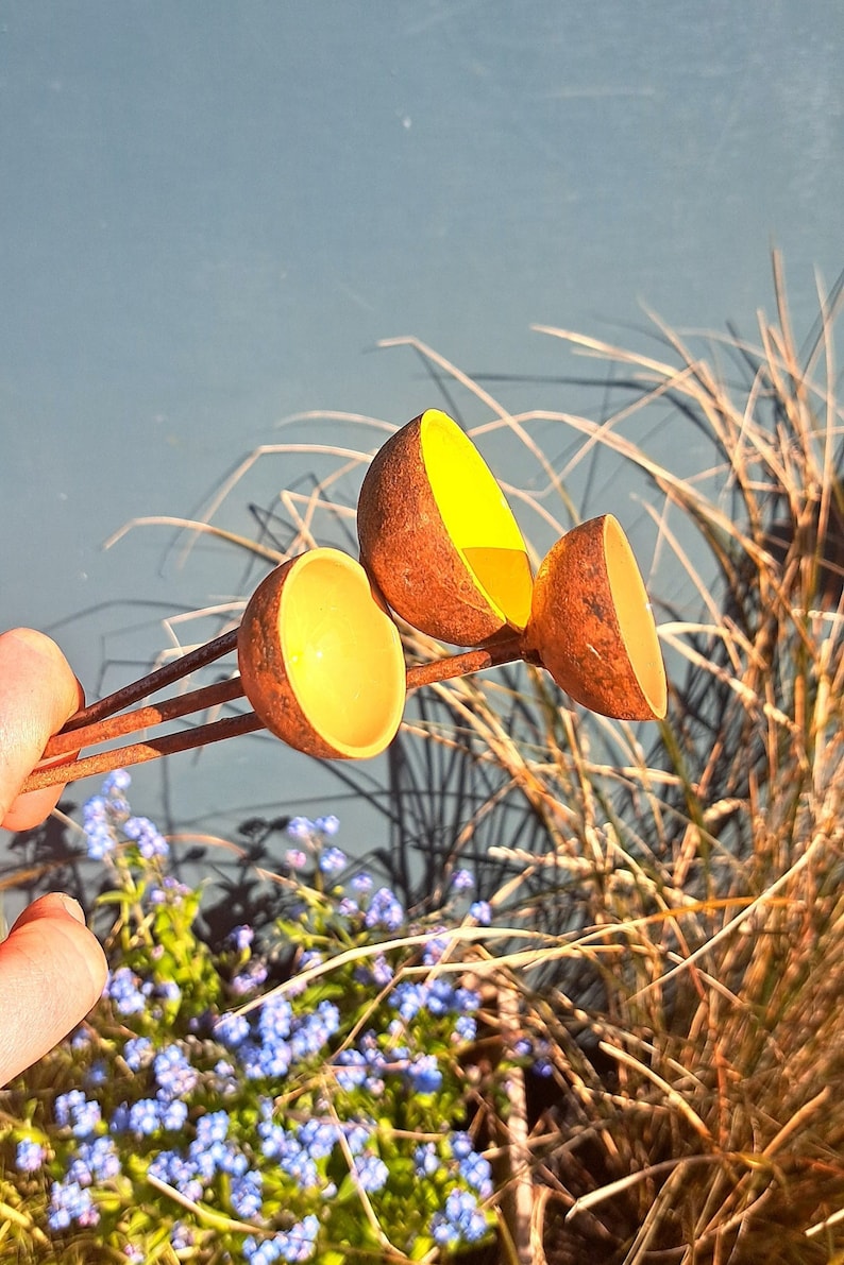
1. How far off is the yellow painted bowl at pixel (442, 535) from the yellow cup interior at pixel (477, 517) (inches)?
1.0 in
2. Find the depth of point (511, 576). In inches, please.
11.2 in
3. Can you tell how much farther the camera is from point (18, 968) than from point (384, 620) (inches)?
2.2 in
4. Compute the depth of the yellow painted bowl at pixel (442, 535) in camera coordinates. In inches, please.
10.4 in
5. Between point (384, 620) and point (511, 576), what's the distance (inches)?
1.3 in
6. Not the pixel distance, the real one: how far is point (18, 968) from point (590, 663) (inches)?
7.3 in
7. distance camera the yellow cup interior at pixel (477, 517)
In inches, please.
11.2 in
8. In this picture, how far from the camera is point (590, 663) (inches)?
10.3 in
